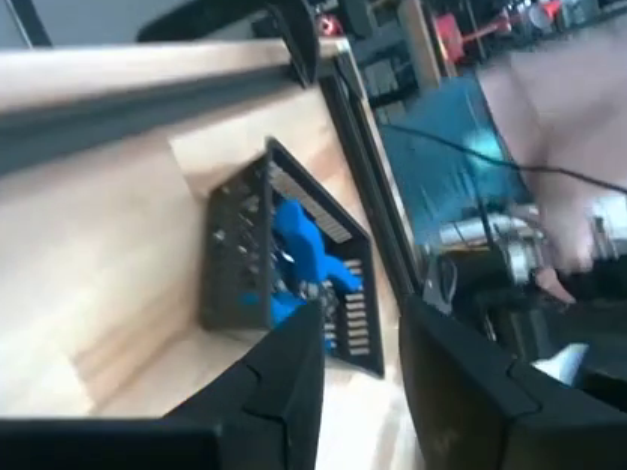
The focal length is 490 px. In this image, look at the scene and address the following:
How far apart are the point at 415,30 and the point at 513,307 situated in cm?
132.1

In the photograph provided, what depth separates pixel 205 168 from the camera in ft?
0.99

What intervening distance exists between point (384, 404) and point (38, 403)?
1.206 ft

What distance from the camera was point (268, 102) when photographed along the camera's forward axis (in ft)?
1.34

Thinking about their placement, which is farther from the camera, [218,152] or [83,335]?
[218,152]

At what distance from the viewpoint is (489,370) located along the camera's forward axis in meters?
0.07

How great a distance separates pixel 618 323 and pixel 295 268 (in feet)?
1.31

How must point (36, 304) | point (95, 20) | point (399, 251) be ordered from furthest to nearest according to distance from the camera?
point (95, 20) > point (399, 251) > point (36, 304)

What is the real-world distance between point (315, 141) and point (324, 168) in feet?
0.09

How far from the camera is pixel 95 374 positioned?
0.651ft

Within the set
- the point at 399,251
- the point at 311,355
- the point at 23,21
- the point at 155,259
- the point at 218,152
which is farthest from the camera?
the point at 23,21

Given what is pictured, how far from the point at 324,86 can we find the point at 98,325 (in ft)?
1.32

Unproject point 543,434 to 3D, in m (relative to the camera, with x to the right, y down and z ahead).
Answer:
(0.025, 0.021, 0.051)

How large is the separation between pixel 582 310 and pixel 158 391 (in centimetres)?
48.0

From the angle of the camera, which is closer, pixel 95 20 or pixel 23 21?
pixel 23 21

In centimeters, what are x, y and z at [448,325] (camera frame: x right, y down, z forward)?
(2.5, 1.7, 9.0)

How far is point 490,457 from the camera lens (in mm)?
62

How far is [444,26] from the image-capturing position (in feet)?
6.83

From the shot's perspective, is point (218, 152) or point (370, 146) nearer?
point (218, 152)

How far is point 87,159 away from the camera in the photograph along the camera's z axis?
0.724 feet

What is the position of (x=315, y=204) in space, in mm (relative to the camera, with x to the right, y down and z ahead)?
(1, -20, 330)

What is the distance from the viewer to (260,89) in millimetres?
376

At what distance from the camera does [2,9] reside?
1158 mm
